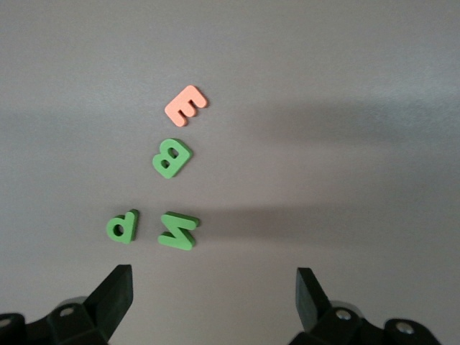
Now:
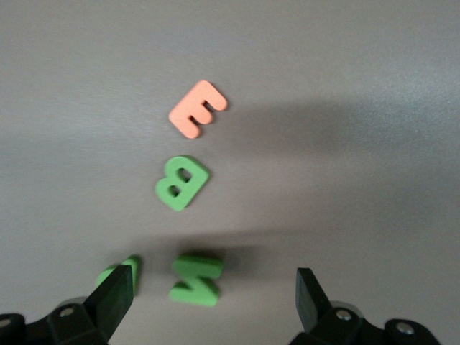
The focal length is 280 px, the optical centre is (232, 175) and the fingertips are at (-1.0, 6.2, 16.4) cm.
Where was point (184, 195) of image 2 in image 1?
[172, 168]
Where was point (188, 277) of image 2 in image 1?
[172, 228]
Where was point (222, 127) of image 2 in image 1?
[203, 119]
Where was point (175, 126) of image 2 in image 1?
[169, 116]
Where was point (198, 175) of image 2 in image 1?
[182, 154]
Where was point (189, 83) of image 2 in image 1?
[180, 85]
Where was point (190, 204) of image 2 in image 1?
[177, 174]
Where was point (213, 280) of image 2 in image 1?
[190, 231]
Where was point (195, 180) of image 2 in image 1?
[180, 157]
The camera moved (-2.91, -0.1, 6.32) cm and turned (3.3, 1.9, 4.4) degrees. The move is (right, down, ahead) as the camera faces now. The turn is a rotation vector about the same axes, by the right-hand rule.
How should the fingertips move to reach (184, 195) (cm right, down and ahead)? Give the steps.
Same point in image 1: (172, 168)
Lens distortion: small
Corrected for the turn = (172, 168) rotated by (-3.3, -1.9, -4.4) degrees = (162, 189)
Parallax in x = 162 - 184 = -22 px
Pixels from centre = 162 - 232 = -70 px
Depth = (focal length × move right - pixels from centre × move ahead) / parallax = (280 × (-2.91) - (-70) × 6.32) / (-22) = (-814.8 - (-442.4)) / (-22) = -372.4 / (-22) = 16.9 cm
Right of the camera = (x - centre x) × depth / focal length = (184 - 232) × 16.9 / 280 = -2.9 cm
Down from the camera = (y - centre y) × depth / focal length = (195 - 175) × 16.9 / 280 = 1.2 cm
From the fingertips = (right, down, depth) - fingertips = (-2.9, 1.2, 16.9) - (-1.0, 6.2, 16.4) = (-1.9, -5.0, 0.5) cm
Would closing now pinch that exact spot? no
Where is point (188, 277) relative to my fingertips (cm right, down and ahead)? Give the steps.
Same point in image 1: (172, 228)
Lens distortion: small
Corrected for the turn = (172, 228) rotated by (-3.3, -1.9, -4.4) degrees = (166, 250)
Parallax in y = 250 - 277 = -27 px
Pixels from centre = 250 - 175 = 75 px
Depth = (focal length × move down - pixels from centre × move ahead) / parallax = (280 × (-0.1) - 75 × 6.32) / (-27) = (-28 - 474) / (-27) = -502 / (-27) = 18.6 cm
Right of the camera = (x - centre x) × depth / focal length = (188 - 232) × 18.6 / 280 = -2.9 cm
Down from the camera = (y - centre y) × depth / focal length = (277 - 175) × 18.6 / 280 = 6.8 cm
From the fingertips = (right, down, depth) - fingertips = (-2.9, 6.8, 18.6) - (-1.0, 6.2, 16.4) = (-1.9, 0.6, 2.2) cm
Would closing now pinch that exact spot? no
